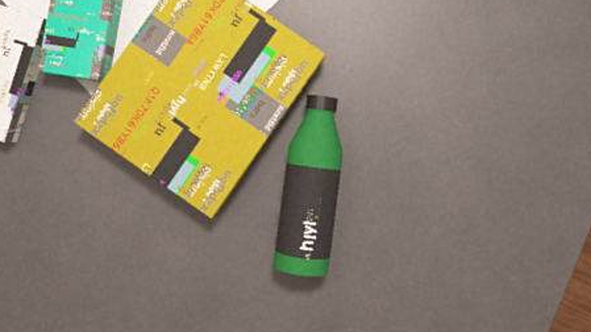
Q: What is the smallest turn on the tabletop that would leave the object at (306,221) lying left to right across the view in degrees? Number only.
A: 83
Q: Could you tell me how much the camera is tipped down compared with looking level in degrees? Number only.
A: 87
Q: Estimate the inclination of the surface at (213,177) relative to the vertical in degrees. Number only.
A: 90
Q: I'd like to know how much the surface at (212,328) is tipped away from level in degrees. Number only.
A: 0
